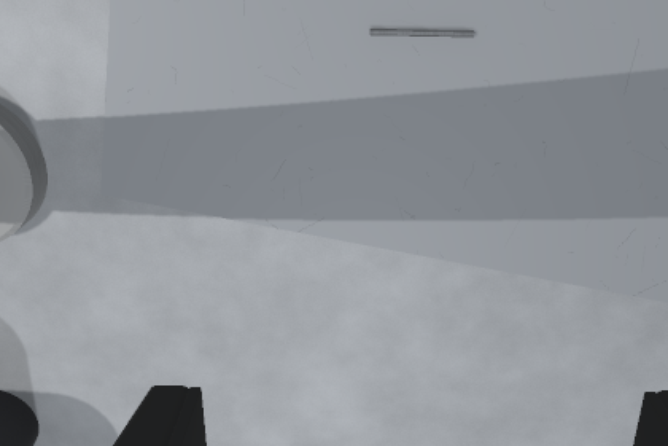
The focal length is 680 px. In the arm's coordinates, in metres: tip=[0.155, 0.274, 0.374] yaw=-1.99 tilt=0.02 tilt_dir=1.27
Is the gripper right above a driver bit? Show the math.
Driver bit: pixel (420, 32)
Spot straight below the gripper: (388, 73)
Offset right in the picture ≈ 0.016 m
Offset up in the picture ≈ 0.023 m
Picture right, in the arm's axes = (cos(yaw), sin(yaw)) = (cos(-1.99), sin(-1.99)) = (-0.407, -0.913)
Picture up, in the arm's axes = (-sin(yaw), cos(yaw)) = (0.913, -0.407)
Move = offset right * picture right + offset up * picture up = 0.016 * (-0.407, -0.913) + 0.023 * (0.913, -0.407) = (0.014, -0.024) m
Goal = tip + move = (0.155, 0.274) + (0.014, -0.024) = (0.169, 0.250) m
Distance to move = sqrt(0.014^2 + (-0.024)^2) = 0.028 m
Lined up (within 0.02 m)? 0.028 >= 0.02, so no
